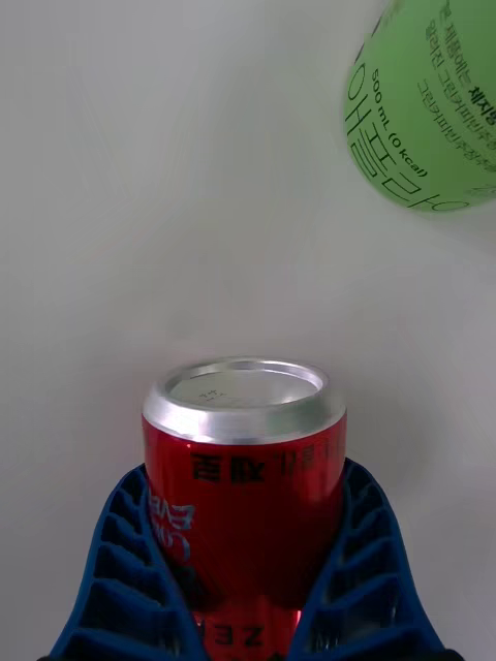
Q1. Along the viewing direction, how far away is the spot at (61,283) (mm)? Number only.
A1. 132

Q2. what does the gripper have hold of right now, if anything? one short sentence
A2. The gripper is holding a red can with a silver end.

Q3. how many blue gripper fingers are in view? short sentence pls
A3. There are two blue gripper fingers in view.

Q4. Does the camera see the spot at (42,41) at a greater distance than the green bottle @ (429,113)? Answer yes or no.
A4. Yes.

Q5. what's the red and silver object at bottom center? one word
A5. Can

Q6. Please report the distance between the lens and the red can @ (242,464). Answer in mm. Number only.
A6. 89

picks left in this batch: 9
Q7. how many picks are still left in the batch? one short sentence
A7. There are 9 picks left in the batch.

